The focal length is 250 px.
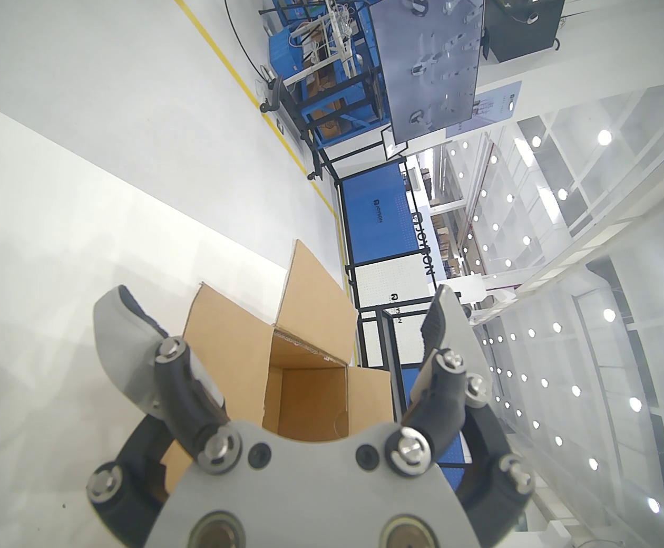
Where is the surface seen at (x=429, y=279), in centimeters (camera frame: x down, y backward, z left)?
(7.2, -320.3, -120.5)

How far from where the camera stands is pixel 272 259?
1816 millimetres

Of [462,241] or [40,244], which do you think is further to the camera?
[462,241]

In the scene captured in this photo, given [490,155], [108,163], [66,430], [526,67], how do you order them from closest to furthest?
[66,430] → [108,163] → [526,67] → [490,155]

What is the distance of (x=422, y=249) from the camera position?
3225 mm

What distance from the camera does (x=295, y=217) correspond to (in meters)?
2.320

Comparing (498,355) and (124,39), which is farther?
(498,355)

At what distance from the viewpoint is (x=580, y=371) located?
392.6 centimetres

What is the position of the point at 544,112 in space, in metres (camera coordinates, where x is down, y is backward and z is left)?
(-1.928, -2.972, -2.534)

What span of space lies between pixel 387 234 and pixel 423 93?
5.294 feet

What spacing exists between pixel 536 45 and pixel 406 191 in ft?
6.404

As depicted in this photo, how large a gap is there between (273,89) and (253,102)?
282mm

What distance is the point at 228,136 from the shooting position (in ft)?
5.230

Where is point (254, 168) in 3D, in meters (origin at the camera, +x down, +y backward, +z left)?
(-0.778, -1.827, 0.568)

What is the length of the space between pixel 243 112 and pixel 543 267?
4.778 meters

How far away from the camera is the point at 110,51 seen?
918mm

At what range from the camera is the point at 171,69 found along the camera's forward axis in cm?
123.2

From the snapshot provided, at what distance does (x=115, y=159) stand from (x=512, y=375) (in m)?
7.141

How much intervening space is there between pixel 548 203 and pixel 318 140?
3.600 meters

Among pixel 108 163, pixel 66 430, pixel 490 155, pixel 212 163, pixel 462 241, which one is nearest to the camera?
pixel 66 430

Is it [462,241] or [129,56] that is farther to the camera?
[462,241]

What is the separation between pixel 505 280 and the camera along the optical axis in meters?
4.466

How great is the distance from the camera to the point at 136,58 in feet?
3.399
